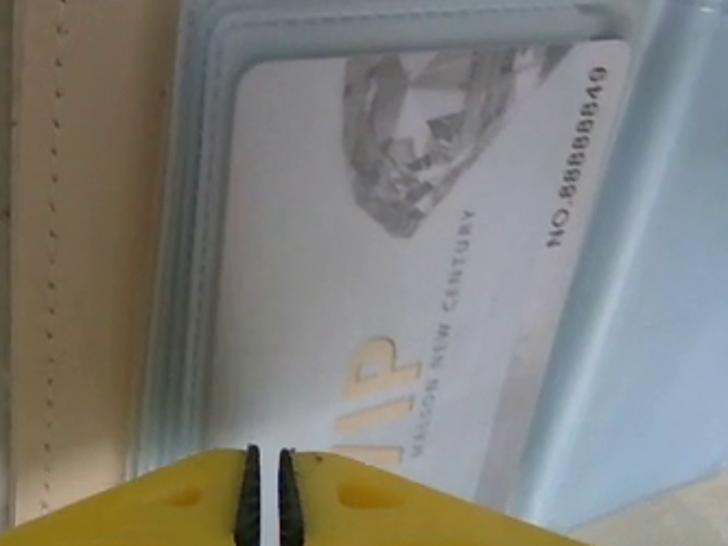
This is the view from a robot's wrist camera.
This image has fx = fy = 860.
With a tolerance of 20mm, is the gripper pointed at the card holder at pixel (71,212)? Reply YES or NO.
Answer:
NO.
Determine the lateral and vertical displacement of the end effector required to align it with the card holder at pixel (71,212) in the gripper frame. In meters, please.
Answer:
Go 0.021m to the left and 0.030m up.
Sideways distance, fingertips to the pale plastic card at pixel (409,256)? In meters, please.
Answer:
Best guess: 0.017m to the right.
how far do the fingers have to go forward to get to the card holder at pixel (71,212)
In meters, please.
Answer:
Approx. 0.009m.
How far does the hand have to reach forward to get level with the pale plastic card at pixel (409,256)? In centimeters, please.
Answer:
2.4cm more.
